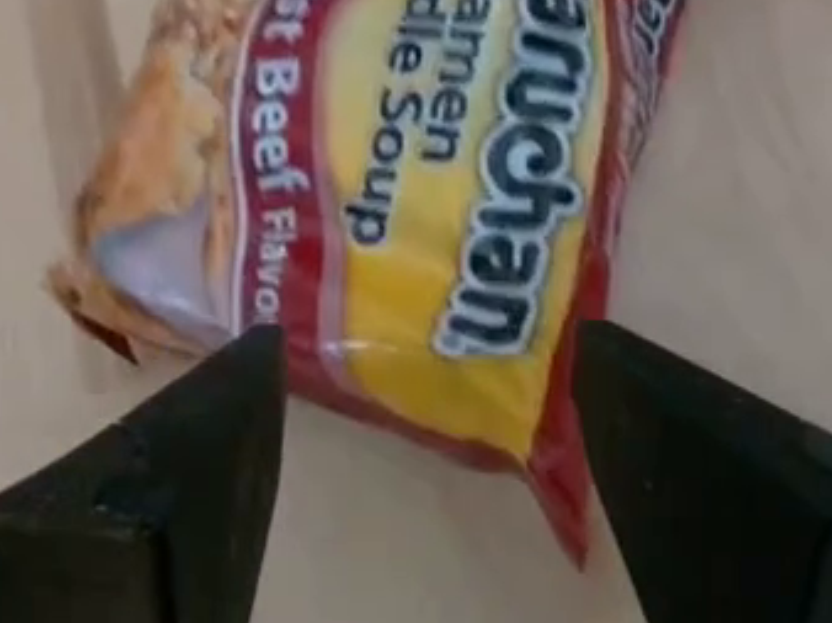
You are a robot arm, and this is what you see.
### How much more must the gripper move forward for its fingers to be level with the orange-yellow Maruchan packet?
Around 3 cm

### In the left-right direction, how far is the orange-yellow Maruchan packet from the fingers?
Left by 1 cm

